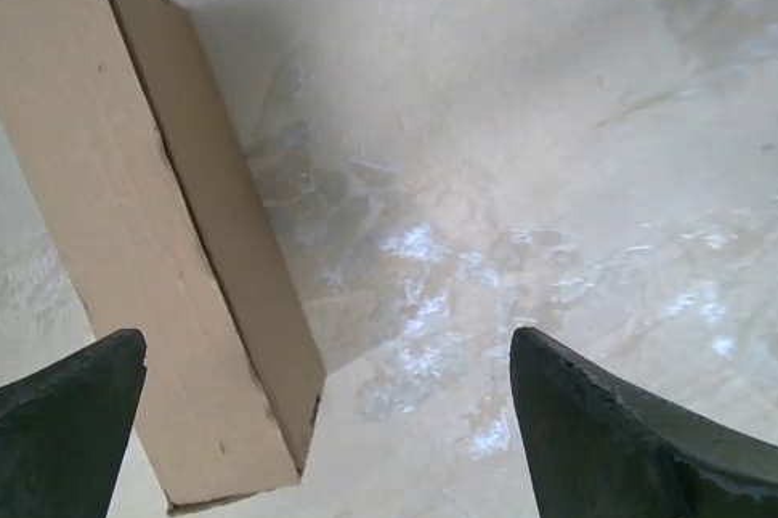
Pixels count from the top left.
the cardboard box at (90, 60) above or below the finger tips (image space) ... above
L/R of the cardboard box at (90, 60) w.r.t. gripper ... left
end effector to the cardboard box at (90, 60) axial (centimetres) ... 8.4
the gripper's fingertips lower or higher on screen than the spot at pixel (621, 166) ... lower
